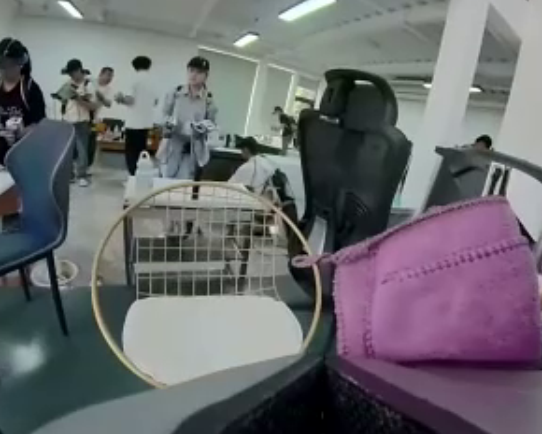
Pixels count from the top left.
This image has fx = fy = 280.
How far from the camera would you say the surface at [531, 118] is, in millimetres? It's roughly 1822 mm from the lens.
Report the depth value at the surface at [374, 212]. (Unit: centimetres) The depth is 85.5 cm.
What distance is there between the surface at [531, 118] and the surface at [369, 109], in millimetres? About 2366 mm apart.
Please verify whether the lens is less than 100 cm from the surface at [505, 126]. no
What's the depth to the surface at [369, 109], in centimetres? Somewhere near 76.9 cm.
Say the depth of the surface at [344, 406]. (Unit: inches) Somewhere near 3.3 in.
